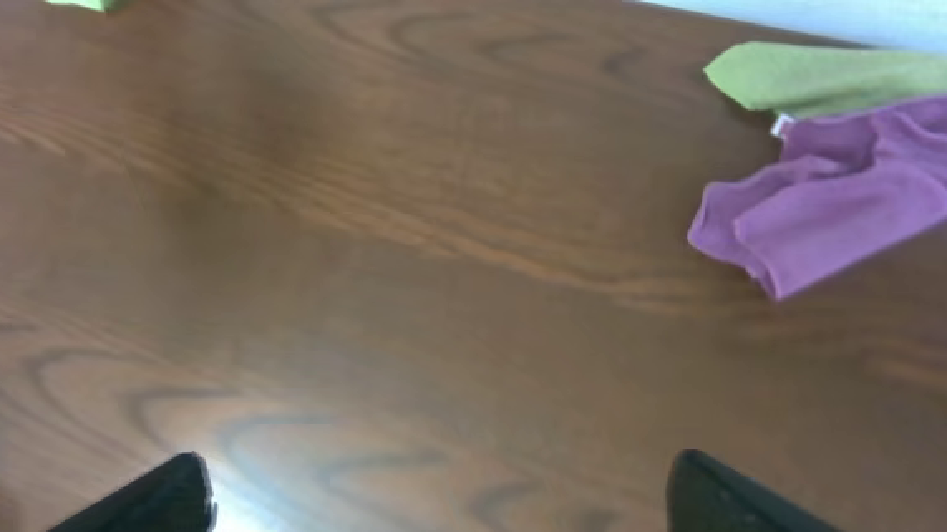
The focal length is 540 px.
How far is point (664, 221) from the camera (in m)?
0.521
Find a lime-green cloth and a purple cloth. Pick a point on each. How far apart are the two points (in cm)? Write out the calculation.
Lime-green cloth: pixel (806, 82), depth: about 51.7 cm
Purple cloth: pixel (861, 184), depth: about 48.0 cm
Offset across the image: about 11.0 cm
Depth offset = 51.7 - 48.0 = 3.7 cm
Total distance = sqrt(offset across the image^2 + depth offset^2) = sqrt(11.0^2 + 3.7^2) = 11.6 cm
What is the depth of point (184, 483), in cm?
8.7
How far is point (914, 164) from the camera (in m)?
0.476
